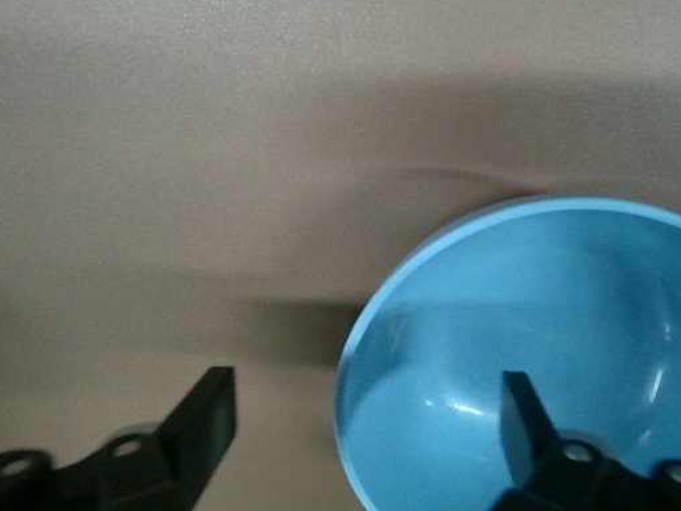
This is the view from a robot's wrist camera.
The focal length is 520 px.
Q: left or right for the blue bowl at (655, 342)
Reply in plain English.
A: To reach the blue bowl at (655, 342), the hand has to go right.
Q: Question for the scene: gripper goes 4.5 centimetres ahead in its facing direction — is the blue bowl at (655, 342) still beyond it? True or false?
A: False
